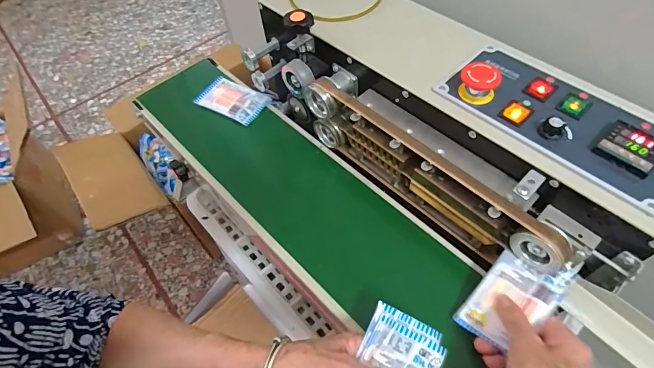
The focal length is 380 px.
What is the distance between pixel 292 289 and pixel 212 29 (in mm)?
1217

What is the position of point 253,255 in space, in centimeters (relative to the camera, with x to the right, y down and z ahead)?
(-11.8, 11.5, 61.3)

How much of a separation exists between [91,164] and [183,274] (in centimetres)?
32.6

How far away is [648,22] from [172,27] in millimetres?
1459

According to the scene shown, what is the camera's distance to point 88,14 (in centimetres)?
153.2

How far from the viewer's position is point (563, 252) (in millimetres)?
346

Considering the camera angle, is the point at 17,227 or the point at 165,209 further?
the point at 165,209

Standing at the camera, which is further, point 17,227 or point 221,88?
point 17,227

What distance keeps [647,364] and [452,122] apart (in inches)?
10.82

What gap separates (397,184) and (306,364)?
0.833 ft

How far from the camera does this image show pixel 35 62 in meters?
1.366

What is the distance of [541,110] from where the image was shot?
15.53 inches

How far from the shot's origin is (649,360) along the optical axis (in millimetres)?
329

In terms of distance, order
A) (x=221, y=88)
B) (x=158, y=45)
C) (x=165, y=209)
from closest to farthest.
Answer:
(x=221, y=88) < (x=165, y=209) < (x=158, y=45)

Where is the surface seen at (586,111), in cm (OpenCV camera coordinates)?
(26.5, -7.4, 38.9)

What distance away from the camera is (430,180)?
16.67 inches

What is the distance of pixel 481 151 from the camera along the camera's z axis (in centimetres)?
39.4

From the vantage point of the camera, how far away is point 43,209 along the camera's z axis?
83.9 cm

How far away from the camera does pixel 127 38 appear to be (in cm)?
143.7

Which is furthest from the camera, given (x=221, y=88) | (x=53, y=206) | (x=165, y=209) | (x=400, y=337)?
(x=165, y=209)

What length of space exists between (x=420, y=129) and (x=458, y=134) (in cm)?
4.3

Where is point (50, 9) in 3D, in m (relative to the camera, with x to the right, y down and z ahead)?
(-1.130, -0.715, 1.557)

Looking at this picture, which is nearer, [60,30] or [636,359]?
[636,359]
